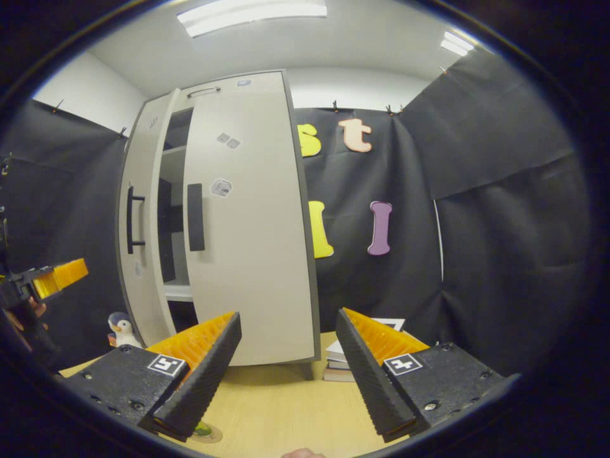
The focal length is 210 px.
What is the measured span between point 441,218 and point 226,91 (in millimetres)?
1067

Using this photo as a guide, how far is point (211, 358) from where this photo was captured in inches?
3.02

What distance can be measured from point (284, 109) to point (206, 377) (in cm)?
56.9

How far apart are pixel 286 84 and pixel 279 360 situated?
32.99 inches

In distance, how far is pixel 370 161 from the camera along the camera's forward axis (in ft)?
3.10

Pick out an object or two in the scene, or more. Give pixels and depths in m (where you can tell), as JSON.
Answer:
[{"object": "toy penguin", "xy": [121, 329]}, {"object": "wooden table", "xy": [277, 407]}, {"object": "cabinet", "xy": [208, 95], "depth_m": 0.431}, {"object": "round coaster", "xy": [204, 432]}]

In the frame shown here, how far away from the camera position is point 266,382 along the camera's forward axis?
453mm

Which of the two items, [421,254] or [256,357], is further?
[421,254]

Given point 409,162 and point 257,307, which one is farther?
point 409,162

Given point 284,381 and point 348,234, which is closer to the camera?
point 284,381

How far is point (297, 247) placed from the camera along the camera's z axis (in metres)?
0.42

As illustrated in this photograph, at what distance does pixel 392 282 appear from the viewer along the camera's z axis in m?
0.93

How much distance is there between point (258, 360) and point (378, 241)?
0.77m

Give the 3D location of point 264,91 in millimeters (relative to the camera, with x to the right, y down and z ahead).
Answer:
(-103, -439, 443)

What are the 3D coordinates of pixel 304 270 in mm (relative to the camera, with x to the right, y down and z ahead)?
(-1, 96, 415)

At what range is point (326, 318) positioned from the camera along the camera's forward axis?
928mm

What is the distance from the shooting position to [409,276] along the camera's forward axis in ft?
3.00

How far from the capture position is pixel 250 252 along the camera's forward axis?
0.40m
